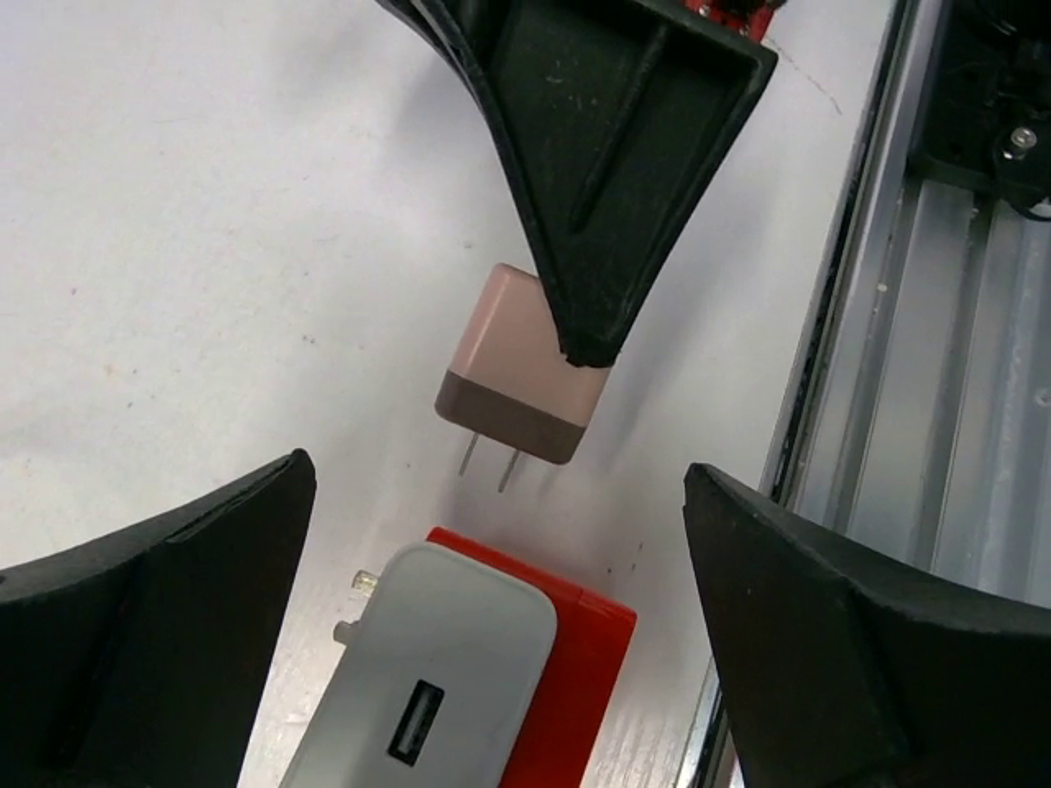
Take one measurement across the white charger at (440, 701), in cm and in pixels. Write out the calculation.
Real size: about 3.1 cm
Edge pixels: (342, 656), (516, 737)
Size in the image = sqrt((516 - 342)^2 + (737 - 656)^2) = 192 px
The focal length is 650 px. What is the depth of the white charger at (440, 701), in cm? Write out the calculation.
Distance from the camera = focal length * real size / size in the image = 650 * 3.1 / 192 = 10.5 cm
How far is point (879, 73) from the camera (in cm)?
29.3
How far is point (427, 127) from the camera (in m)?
0.287
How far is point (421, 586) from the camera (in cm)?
10.9
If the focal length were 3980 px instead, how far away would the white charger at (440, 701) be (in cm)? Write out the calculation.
Distance from the camera = focal length * real size / size in the image = 3980 * 3.1 / 192 = 64.3 cm
